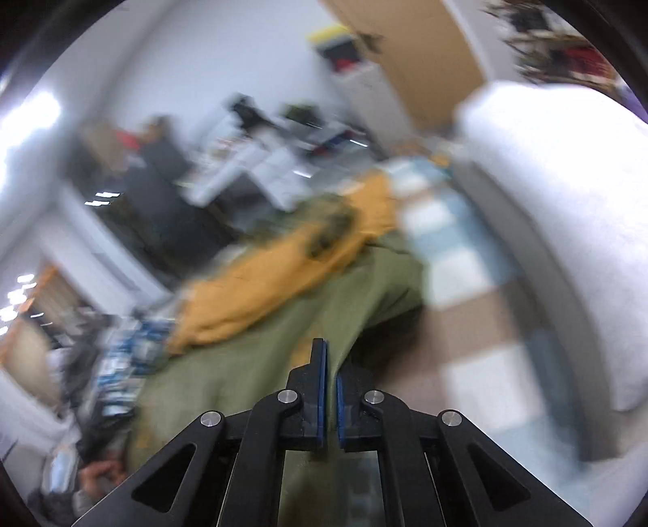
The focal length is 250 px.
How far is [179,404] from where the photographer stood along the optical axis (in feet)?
0.885

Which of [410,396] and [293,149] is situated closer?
[410,396]

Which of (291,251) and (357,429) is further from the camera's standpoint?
(291,251)

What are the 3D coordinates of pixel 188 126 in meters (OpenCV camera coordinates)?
(-1.286, -1.389, 1.682)

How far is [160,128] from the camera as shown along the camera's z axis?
155.6cm

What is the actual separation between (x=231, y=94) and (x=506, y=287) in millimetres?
2273

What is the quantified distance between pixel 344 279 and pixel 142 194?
7.436ft

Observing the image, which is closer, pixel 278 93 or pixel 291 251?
pixel 291 251

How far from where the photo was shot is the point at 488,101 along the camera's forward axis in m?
0.150

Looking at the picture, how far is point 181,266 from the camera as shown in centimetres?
227.5

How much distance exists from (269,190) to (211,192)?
48.9 cm

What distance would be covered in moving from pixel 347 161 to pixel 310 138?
0.660 m

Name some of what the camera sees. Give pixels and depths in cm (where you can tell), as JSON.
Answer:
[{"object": "white pillow", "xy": [566, 202]}, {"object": "jacket", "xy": [282, 344], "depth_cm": 25.6}]

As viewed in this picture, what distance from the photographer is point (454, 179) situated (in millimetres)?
313

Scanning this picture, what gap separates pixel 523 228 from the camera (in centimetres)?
15.2

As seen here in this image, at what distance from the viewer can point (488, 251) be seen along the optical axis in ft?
0.729

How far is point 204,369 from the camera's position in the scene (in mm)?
308

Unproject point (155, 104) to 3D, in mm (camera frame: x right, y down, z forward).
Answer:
(-1647, -1651, 1475)
